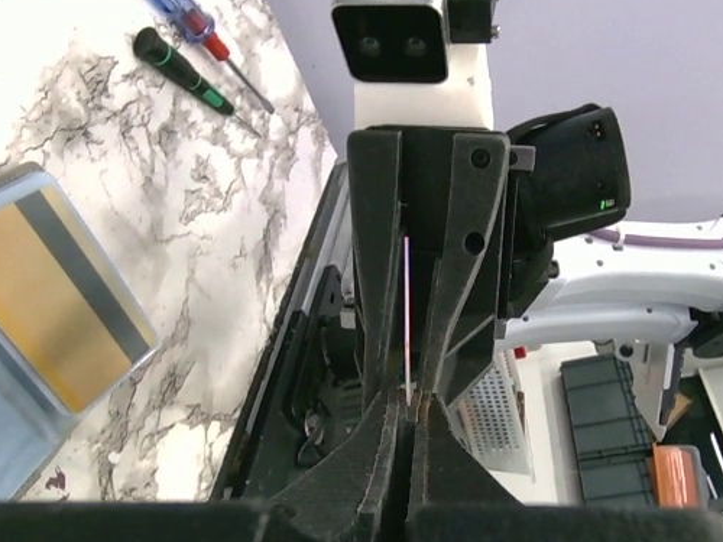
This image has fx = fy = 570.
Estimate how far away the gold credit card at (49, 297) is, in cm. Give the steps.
Actual size ~ 5.5 cm
Edges: (0, 331), (106, 259)
Size in the image = sqrt((106 - 0)**2 + (331 - 259)**2) = 128 px
Distance from the camera = focal length * actual size / size in the image = 570 * 5.5 / 128 = 24.5 cm
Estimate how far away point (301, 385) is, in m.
0.469
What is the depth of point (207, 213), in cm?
40.1
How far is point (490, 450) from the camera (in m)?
1.047
